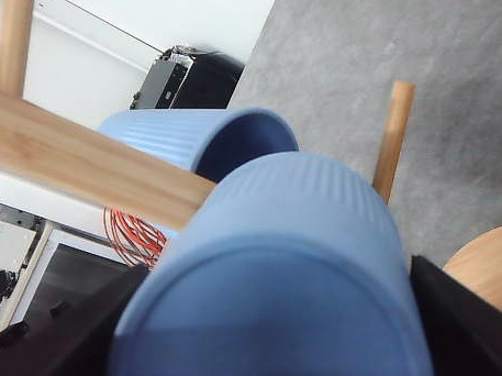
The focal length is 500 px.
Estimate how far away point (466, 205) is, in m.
0.379
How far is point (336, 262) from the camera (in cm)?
9.0
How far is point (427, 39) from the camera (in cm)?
50.3
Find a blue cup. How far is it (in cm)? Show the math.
Position in the image: (274, 314)
Opposite edges: (140, 288), (410, 288)
Span in the image = 410 - 140 = 270 px
Real span ≈ 5.3 cm
Depth = focal length × real span / span in the image = 500 × 5.3 / 270 = 9.8 cm
